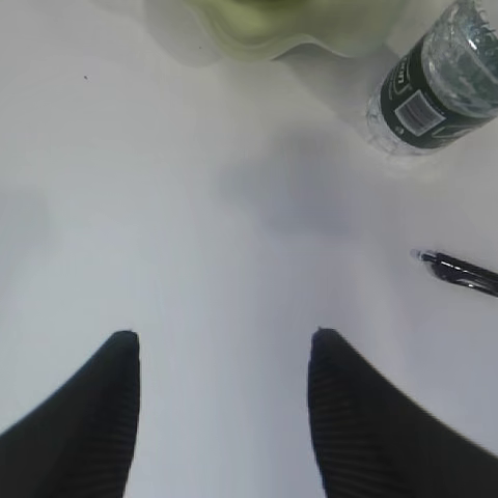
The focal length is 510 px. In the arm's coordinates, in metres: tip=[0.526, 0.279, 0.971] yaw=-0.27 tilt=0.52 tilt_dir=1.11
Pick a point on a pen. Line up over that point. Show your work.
Pen: at (451, 270)
Where the gripper would land: (186, 329)
Error right in the image ~ 0.170 m
Error up in the image ~ 0.039 m
Image right, in the arm's axes = (cos(yaw), sin(yaw)) = (cos(-0.27), sin(-0.27)) = (0.964, -0.267)
Image up, in the arm's axes = (-sin(yaw), cos(yaw)) = (0.267, 0.964)
Move = error right * image right + error up * image up = 0.170 * (0.964, -0.267) + 0.039 * (0.267, 0.964) = (0.174, -0.008) m
Goal = tip + move = (0.526, 0.279) + (0.174, -0.008) = (0.700, 0.271) m
Distance to move = sqrt(0.174**2 + (-0.008)**2) = 0.174 m
Lined up to begin with (within 0.02 m)? 0.174 >= 0.02, so no
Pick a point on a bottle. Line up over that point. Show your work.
Bottle: at (479, 61)
Where the gripper would land: (186, 329)
Error right in the image ~ 0.126 m
Error up in the image ~ 0.125 m
Image right, in the arm's axes = (cos(yaw), sin(yaw)) = (cos(-0.27), sin(-0.27)) = (0.964, -0.267)
Image up, in the arm's axes = (-sin(yaw), cos(yaw)) = (0.267, 0.964)
Move = error right * image right + error up * image up = 0.126 * (0.964, -0.267) + 0.125 * (0.267, 0.964) = (0.155, 0.087) m
Goal = tip + move = (0.526, 0.279) + (0.155, 0.087) = (0.681, 0.366) m
Distance to move = sqrt(0.155**2 + 0.087**2) = 0.178 m
Lined up to begin with (within 0.02 m)? 0.178 >= 0.02, so no
